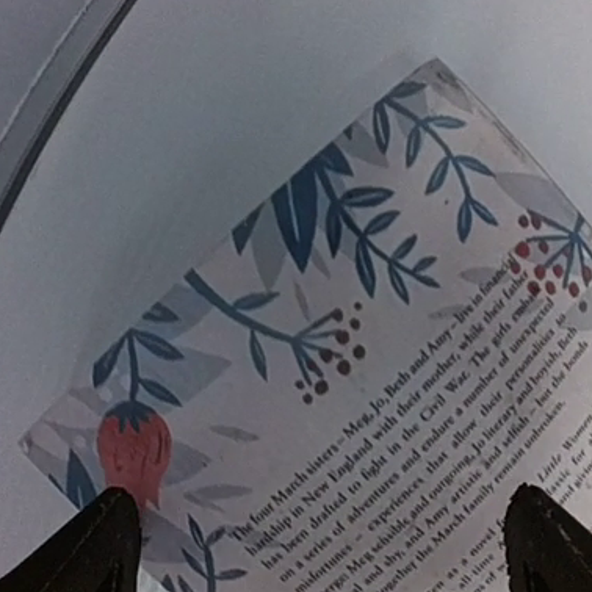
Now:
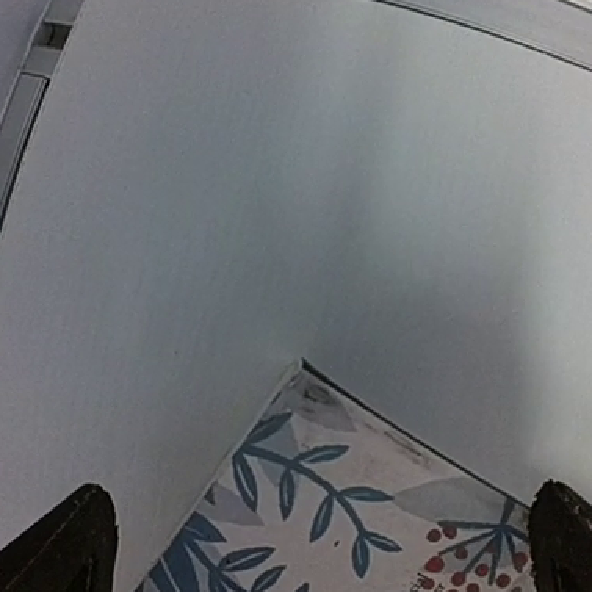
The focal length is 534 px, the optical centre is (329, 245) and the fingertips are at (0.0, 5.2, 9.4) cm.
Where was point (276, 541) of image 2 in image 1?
[396, 185]
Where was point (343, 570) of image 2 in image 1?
[448, 230]
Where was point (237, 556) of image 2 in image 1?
[359, 192]
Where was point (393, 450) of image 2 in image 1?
[499, 138]
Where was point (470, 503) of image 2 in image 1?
[552, 204]
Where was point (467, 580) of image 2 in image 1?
[546, 276]
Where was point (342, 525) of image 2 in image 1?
[453, 186]
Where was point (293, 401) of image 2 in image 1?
[429, 77]
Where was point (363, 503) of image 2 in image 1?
[472, 172]
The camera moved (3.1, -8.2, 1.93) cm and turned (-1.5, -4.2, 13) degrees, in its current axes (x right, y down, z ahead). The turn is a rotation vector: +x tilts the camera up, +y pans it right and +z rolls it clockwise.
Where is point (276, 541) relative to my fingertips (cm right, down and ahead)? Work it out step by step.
Same point in image 1: (396, 185)
Lens distortion: too large to triangulate
Estimated depth ≈ 9.9 cm
Right of the camera ≈ -1.1 cm
Down from the camera ≈ 6.1 cm
Offset = (right, down, depth) - fingertips = (-1.1, 6.1, 9.9) - (0.0, 5.2, 9.4) = (-1.1, 0.9, 0.5) cm
Would closing now pinch that exact spot? maybe
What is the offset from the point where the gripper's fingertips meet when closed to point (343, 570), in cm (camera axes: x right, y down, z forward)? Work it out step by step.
Same point in image 1: (448, 230)
Lens distortion: too large to triangulate
Estimated depth ≈ 9.8 cm
Right of the camera ≈ 0.3 cm
Down from the camera ≈ 6.8 cm
Offset = (right, down, depth) - fingertips = (0.3, 6.8, 9.8) - (0.0, 5.2, 9.4) = (0.3, 1.6, 0.4) cm
Would closing now pinch that exact spot? maybe
